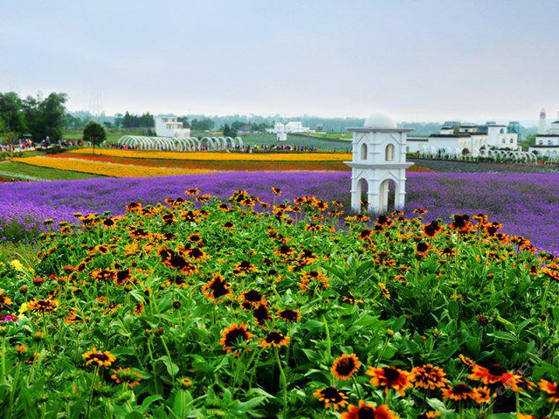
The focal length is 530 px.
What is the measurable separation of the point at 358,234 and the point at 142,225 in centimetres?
255

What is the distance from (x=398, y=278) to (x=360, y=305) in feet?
1.76

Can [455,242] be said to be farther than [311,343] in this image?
Yes

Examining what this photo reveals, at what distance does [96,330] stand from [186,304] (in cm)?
56

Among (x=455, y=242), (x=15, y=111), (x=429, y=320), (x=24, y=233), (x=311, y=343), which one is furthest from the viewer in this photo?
(x=15, y=111)

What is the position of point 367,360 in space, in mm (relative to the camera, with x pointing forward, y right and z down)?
(3184, 527, 910)

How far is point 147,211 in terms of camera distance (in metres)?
6.35

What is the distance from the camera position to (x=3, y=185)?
18.6m

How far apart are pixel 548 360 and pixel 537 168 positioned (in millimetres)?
34466

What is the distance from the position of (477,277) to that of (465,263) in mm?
321

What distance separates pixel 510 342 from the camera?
12.4 feet

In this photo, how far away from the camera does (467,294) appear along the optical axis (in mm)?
4169

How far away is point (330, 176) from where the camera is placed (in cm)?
2022

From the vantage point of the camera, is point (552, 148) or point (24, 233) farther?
point (552, 148)

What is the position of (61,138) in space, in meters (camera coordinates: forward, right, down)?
(68.21, -28.18, -9.20)

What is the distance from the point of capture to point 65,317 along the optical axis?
3.82 meters

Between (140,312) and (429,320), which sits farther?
(429,320)

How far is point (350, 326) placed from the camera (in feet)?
10.8

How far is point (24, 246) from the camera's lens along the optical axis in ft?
26.3

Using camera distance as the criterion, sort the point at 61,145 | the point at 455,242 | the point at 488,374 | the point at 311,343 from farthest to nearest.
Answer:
1. the point at 61,145
2. the point at 455,242
3. the point at 311,343
4. the point at 488,374

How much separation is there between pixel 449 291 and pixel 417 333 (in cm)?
90

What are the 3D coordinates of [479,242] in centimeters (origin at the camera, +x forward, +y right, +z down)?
(569, 215, 35)

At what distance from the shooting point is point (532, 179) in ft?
61.4
